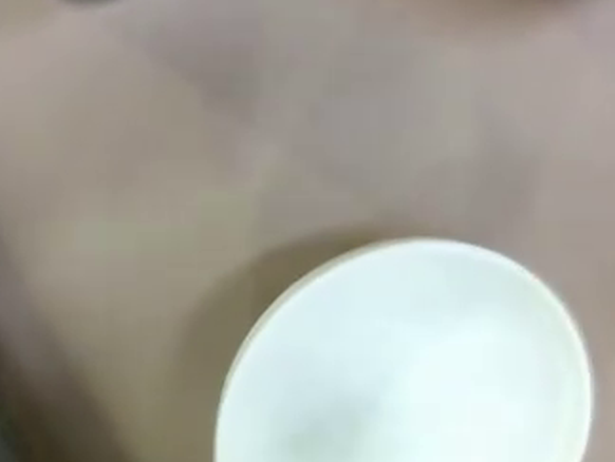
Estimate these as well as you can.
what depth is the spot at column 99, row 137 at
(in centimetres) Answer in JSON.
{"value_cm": 19.9}
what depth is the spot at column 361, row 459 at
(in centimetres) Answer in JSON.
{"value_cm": 22.1}
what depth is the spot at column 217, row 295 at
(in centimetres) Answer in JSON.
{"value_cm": 21.8}
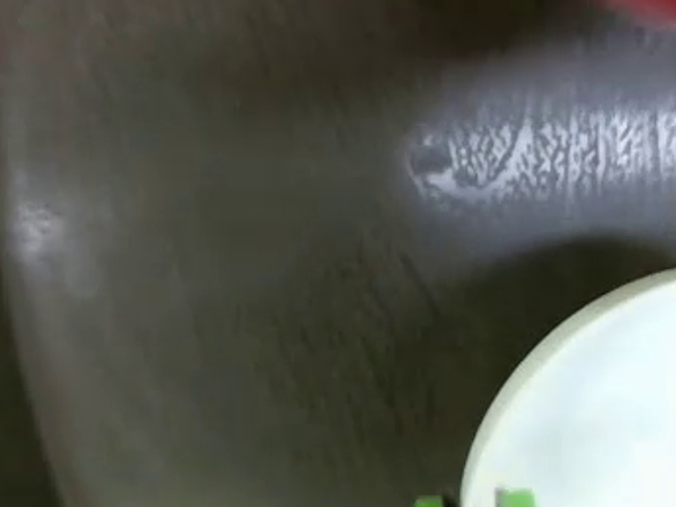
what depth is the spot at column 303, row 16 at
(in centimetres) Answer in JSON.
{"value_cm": 17.8}
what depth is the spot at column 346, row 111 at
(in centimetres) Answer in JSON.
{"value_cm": 18.2}
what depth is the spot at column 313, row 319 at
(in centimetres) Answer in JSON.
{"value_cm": 19.5}
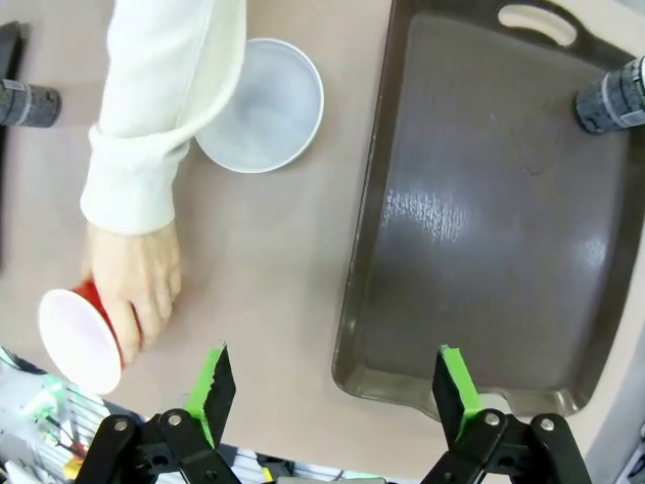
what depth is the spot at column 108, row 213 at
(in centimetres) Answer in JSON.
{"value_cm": 24.2}
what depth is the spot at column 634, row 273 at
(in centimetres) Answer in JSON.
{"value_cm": 29.8}
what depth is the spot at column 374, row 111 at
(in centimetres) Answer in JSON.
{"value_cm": 31.4}
